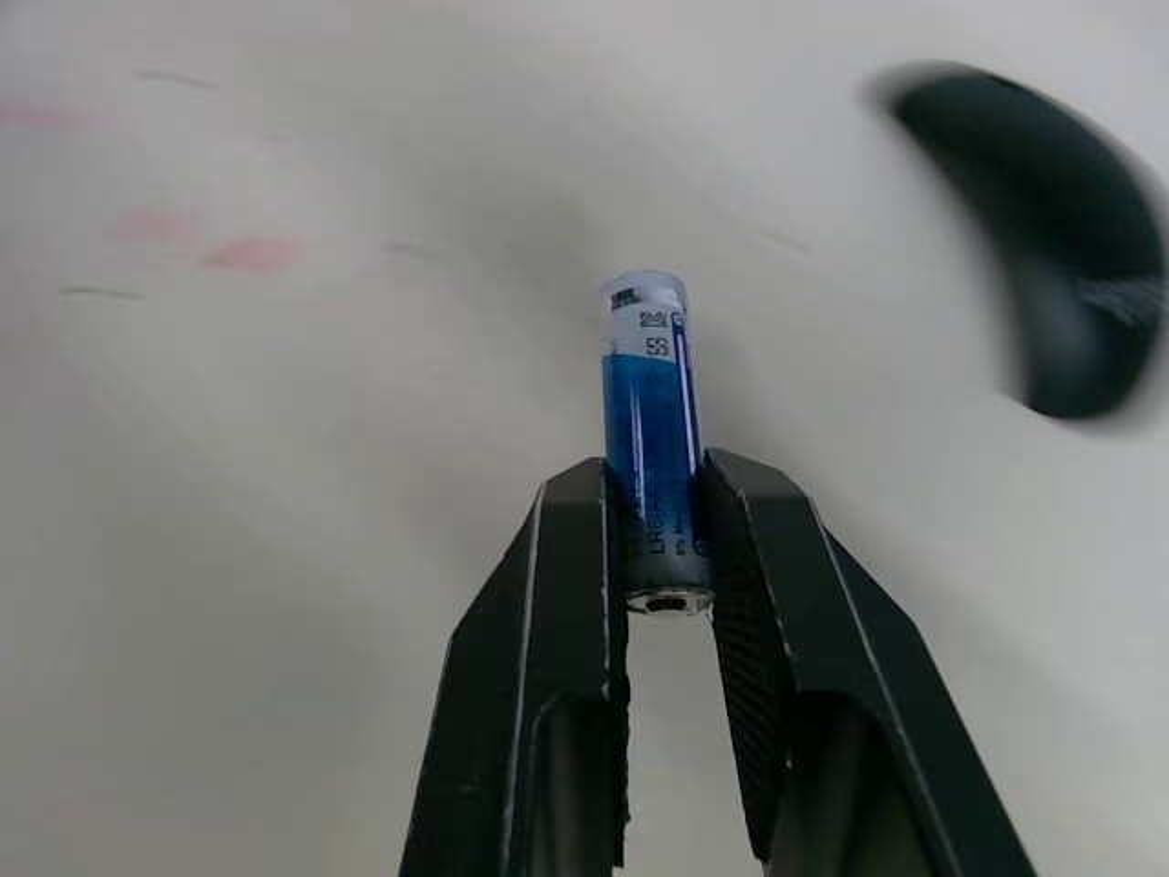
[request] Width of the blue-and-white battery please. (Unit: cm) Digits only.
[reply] 1.3
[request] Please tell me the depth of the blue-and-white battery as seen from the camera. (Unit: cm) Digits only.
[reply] 9.7
